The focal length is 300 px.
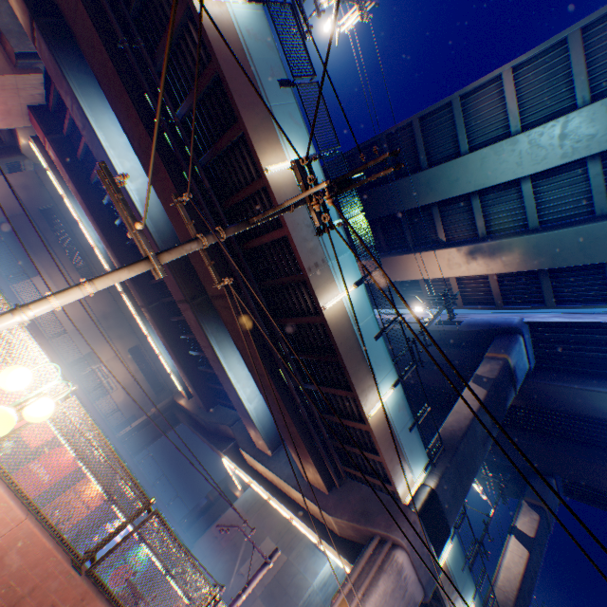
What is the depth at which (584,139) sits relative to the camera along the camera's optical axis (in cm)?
1405

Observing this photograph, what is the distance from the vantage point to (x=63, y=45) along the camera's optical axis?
45.3ft

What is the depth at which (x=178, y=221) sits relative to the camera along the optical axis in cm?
1266

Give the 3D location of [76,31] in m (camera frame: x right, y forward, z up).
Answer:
(-8.27, 11.05, 9.90)

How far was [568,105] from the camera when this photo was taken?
589 inches

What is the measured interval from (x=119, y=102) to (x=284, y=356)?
11.9m

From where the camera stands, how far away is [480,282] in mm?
22219

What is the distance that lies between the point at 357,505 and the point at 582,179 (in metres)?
20.1

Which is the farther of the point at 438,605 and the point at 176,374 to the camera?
the point at 176,374

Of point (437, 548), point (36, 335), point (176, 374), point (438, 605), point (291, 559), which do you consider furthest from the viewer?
point (176, 374)

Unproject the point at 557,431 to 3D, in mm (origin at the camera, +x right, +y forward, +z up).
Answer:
(20611, 24656, -10363)

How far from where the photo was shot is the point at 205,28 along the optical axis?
8727mm

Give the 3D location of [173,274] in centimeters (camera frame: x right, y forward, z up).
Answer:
(-710, 1653, 158)

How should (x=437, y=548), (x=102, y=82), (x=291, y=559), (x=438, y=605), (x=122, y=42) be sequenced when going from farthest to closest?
(x=291, y=559)
(x=438, y=605)
(x=437, y=548)
(x=102, y=82)
(x=122, y=42)

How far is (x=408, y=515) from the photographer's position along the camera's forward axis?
13086 millimetres

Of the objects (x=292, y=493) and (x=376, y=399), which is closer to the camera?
(x=376, y=399)

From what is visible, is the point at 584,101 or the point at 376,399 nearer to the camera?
the point at 376,399

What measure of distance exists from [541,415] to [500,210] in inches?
702

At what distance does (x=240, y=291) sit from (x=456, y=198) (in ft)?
53.8

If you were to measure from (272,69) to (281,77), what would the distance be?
352 mm

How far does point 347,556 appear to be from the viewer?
13.9 m

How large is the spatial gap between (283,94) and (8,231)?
4508 cm

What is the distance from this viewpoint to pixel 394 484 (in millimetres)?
13516
